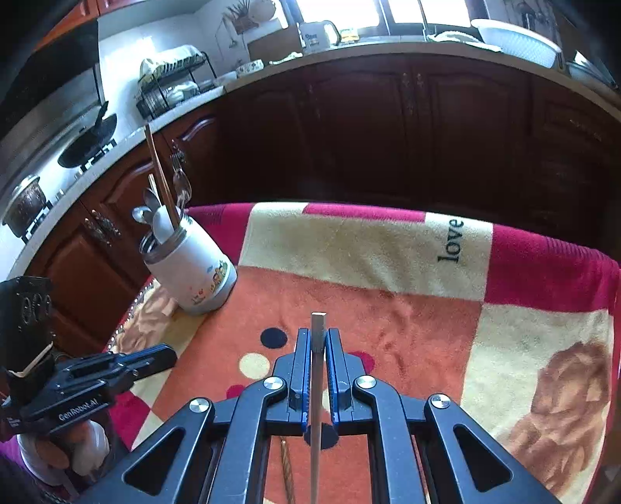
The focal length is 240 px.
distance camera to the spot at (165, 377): 27 centimetres
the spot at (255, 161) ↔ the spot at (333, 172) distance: 43 centimetres
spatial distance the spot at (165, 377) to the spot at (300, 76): 99 centimetres
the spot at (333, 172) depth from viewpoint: 101 centimetres
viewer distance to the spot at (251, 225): 36 centimetres
